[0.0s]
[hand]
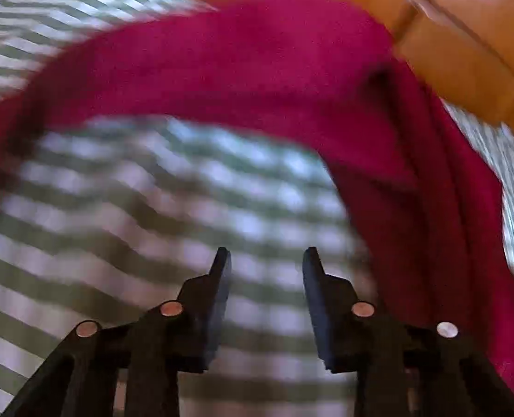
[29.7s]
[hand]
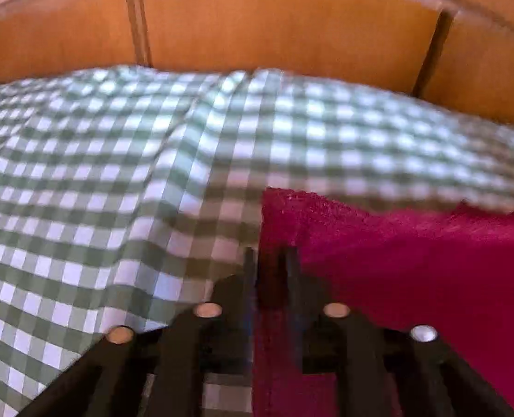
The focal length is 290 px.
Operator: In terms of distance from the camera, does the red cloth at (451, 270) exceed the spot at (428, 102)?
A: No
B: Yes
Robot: A
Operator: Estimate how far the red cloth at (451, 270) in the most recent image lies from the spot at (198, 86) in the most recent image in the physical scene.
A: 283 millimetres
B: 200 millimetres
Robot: A
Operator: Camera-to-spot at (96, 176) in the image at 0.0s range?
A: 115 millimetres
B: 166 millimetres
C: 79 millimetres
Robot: B
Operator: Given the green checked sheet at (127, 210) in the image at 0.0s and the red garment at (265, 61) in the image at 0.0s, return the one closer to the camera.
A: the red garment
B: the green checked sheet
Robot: B
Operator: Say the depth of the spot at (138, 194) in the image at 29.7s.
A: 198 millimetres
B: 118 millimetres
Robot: A
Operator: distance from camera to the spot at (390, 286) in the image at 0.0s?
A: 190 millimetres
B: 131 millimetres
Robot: A
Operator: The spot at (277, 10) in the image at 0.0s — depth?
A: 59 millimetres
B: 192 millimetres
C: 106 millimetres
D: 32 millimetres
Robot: B
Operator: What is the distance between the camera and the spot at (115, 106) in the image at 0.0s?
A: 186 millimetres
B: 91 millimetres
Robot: A
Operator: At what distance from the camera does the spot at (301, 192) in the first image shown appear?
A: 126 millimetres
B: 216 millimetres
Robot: B
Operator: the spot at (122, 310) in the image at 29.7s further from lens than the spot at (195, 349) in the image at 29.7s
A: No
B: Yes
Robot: B
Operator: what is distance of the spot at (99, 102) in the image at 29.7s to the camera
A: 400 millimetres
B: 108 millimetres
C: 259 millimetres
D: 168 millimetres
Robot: C
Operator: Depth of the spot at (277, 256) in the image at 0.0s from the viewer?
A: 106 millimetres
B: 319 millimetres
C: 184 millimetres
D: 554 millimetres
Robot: C
